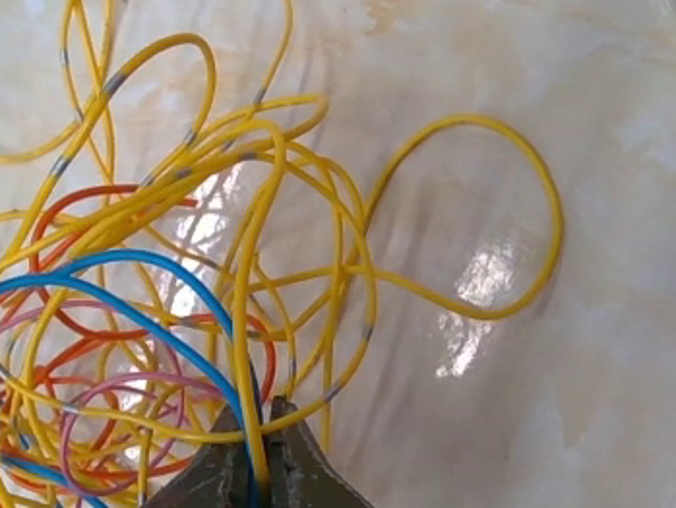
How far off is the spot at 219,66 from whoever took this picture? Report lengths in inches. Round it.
~8 inches.
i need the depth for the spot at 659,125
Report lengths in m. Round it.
~0.17 meters.
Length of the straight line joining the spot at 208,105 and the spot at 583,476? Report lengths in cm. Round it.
~13 centimeters.
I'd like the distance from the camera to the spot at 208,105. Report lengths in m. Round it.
~0.20 meters.
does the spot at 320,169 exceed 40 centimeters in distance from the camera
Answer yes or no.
No.
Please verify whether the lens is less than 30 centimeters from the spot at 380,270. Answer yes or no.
Yes.
